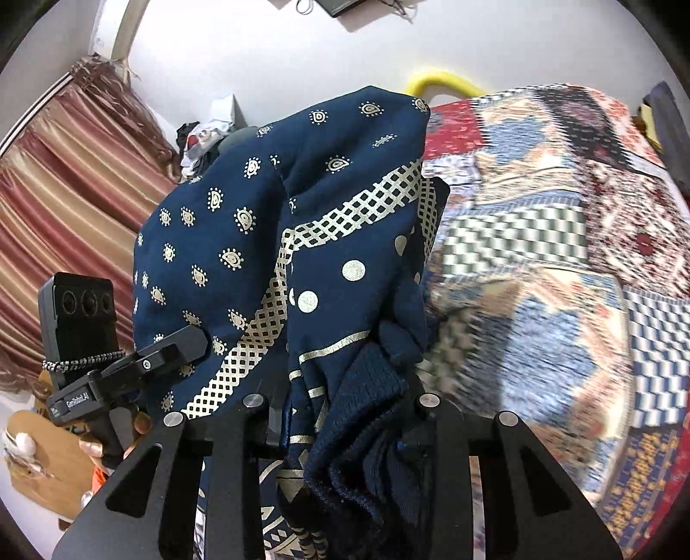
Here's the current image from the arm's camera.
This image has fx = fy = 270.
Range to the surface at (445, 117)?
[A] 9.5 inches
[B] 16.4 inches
B
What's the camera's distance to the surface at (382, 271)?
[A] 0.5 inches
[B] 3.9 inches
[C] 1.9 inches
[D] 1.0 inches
B
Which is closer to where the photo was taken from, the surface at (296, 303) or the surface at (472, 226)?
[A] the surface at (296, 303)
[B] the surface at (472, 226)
A
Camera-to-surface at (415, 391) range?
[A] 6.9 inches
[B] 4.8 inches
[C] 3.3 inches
C
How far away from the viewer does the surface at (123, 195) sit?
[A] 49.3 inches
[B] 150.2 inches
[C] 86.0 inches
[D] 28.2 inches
A
